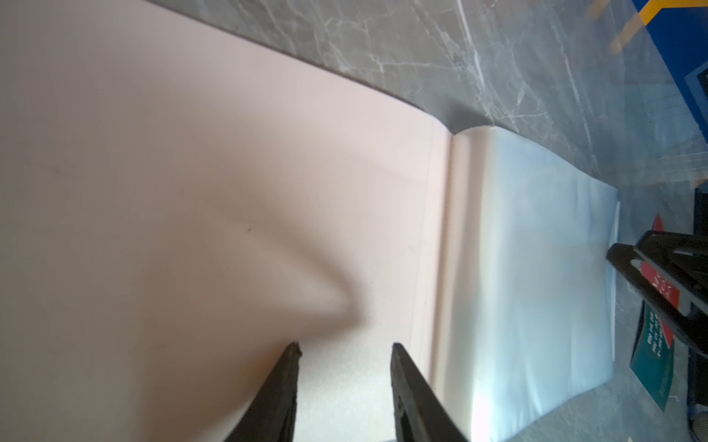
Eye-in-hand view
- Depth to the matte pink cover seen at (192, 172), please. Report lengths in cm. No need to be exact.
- ~8 centimeters
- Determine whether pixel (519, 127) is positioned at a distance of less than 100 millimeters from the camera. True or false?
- false
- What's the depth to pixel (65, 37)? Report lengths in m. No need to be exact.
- ~0.07 meters
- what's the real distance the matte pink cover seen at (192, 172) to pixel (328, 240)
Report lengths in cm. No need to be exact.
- ~5 centimeters
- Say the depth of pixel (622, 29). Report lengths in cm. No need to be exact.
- ~26 centimeters
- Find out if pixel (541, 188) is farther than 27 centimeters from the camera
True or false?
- false
